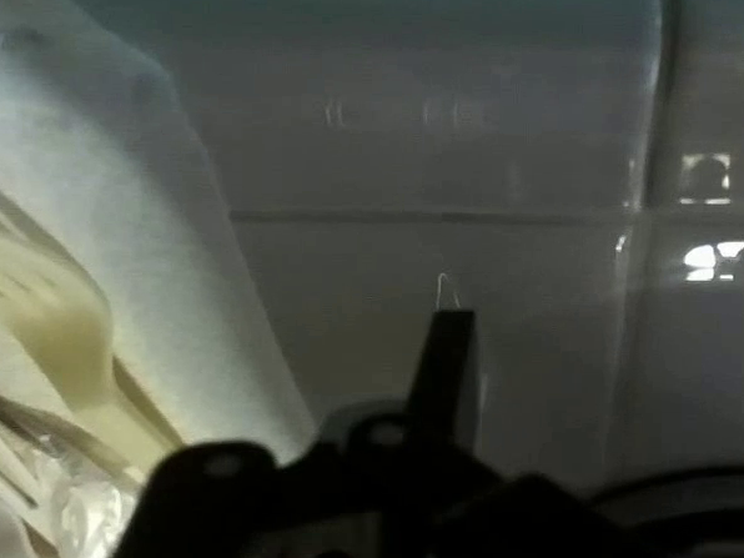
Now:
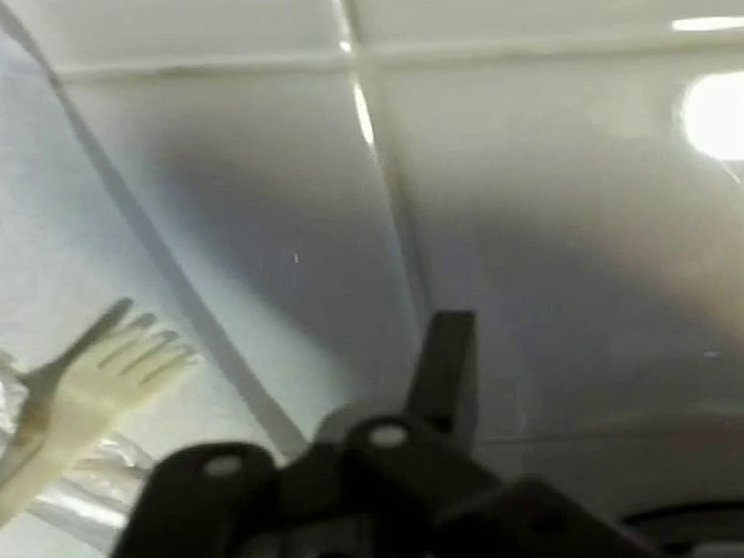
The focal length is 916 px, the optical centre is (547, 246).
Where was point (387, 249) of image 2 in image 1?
[592, 397]
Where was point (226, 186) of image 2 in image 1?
hidden
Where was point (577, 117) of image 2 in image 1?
out of view
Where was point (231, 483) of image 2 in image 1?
on the gripper
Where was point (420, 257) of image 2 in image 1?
[622, 407]
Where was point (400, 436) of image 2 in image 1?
on the gripper
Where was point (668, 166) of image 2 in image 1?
out of view
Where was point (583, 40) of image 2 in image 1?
out of view
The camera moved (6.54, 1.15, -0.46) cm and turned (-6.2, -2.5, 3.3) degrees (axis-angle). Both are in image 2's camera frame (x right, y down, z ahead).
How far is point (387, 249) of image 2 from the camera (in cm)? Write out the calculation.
Same point in image 1: (592, 397)
Lens distortion: small
Corrected for the turn = (592, 397) rotated by (6.2, 2.5, -3.3) degrees = (637, 293)
Disparity in x = 637 - 387 = 250 px
Pixels from centre = 637 - 547 = 90 px
Depth = (focal length · move right - pixels from centre · move ahead) / disparity = (916 · 6.54 - 90 · (-0.46)) / 250 = (5990.64 - (-41.4)) / 250 = 6032.04 / 250 = 24.1 cm
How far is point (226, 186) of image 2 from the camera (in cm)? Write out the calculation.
Same point in image 1: hidden, so can't triangulate
Estimated depth ≈ 22.3 cm
